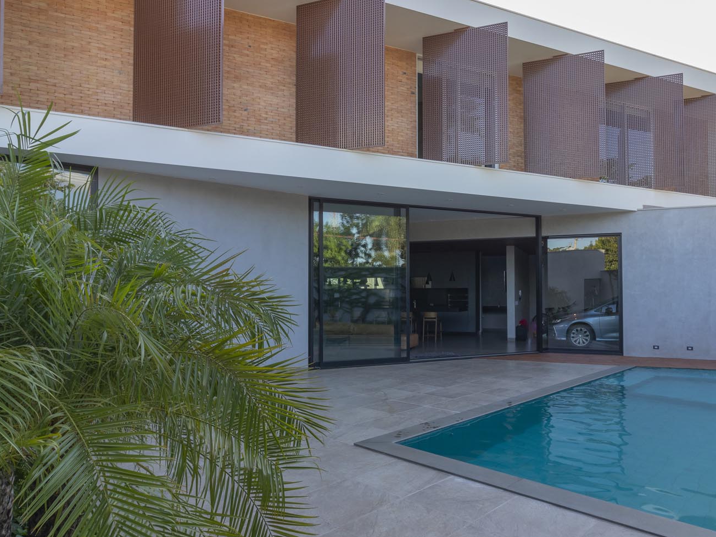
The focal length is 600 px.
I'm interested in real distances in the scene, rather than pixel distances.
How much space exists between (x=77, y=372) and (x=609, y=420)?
6.65 meters

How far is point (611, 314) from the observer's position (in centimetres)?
1265

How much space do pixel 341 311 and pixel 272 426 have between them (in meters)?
8.81

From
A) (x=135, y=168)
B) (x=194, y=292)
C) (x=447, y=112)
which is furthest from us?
(x=447, y=112)

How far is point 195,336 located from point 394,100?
10.2 meters

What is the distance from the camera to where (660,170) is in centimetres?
1328

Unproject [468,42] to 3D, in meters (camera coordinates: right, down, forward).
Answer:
(2.07, -4.21, 11.03)

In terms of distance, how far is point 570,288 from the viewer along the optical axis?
42.9 feet

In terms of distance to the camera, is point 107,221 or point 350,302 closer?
point 107,221

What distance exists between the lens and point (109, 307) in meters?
2.18

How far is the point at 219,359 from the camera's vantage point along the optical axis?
229 cm

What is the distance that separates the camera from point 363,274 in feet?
37.2

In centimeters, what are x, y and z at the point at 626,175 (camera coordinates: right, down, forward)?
(603, -207, 1303)

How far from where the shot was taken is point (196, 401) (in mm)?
2239

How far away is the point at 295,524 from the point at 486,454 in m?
3.98

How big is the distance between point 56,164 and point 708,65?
16789 millimetres

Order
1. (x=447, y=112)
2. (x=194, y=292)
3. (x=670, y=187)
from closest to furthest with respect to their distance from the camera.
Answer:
(x=194, y=292) < (x=447, y=112) < (x=670, y=187)

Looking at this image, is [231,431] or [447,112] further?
[447,112]

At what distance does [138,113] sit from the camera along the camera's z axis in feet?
28.6

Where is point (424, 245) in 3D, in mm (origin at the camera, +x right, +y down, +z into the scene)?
(1808, -620, 16223)

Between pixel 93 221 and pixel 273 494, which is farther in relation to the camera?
pixel 93 221

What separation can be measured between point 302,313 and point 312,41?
4.60m

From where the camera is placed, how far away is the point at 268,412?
2.32 m
